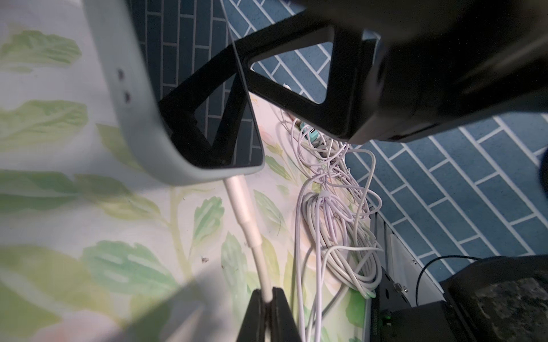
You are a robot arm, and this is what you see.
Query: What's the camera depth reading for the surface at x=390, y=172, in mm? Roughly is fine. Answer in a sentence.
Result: The surface at x=390, y=172 is at a depth of 448 mm.
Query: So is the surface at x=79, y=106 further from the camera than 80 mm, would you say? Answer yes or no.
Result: Yes.
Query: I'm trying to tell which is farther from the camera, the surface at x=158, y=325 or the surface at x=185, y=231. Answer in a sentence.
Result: Looking at the surface at x=158, y=325 and the surface at x=185, y=231, the one further back is the surface at x=185, y=231.
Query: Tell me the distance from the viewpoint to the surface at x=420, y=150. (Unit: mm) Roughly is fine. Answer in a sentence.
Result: The estimated depth of the surface at x=420, y=150 from the camera is 410 mm.
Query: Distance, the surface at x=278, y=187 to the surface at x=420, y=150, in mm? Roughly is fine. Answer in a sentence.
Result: The real-world distance between the surface at x=278, y=187 and the surface at x=420, y=150 is approximately 366 mm.
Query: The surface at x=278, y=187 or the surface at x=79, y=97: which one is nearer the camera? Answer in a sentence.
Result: Between the surface at x=278, y=187 and the surface at x=79, y=97, the lens is nearest to the surface at x=79, y=97.
